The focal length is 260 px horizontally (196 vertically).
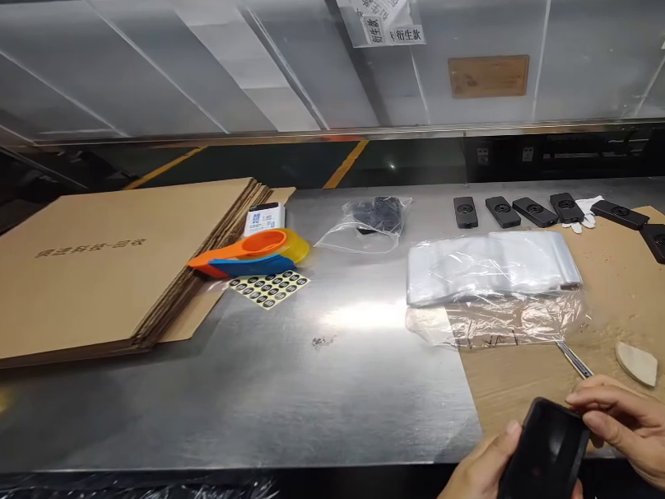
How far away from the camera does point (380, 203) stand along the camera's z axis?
2.053 ft

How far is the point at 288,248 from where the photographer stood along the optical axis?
0.642m

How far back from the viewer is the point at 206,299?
676mm

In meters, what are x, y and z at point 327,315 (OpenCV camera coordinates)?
(-0.007, 0.149, 0.519)

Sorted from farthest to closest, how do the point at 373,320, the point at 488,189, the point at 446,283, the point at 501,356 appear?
the point at 488,189
the point at 373,320
the point at 446,283
the point at 501,356

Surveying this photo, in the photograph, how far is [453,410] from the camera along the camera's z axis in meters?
0.314

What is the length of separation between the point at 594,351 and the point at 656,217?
1.304ft

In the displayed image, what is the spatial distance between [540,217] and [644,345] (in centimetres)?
35.9

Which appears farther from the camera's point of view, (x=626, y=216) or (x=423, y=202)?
(x=423, y=202)

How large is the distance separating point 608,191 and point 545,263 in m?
0.378

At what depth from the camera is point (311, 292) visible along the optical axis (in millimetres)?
580

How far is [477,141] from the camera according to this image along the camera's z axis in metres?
0.759

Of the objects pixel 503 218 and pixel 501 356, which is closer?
pixel 501 356

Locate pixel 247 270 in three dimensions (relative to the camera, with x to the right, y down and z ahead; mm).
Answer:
(-144, 55, 670)

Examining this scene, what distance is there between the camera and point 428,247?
0.505 metres

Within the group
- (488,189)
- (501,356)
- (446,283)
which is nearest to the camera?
(501,356)

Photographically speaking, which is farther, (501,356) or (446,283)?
(446,283)

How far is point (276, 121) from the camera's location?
0.667 meters

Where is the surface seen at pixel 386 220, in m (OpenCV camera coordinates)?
(0.096, -0.079, 0.561)

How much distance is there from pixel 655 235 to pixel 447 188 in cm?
49.8

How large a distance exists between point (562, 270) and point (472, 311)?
0.596 ft

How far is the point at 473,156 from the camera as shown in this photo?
0.801 m

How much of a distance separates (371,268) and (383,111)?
16.62 inches
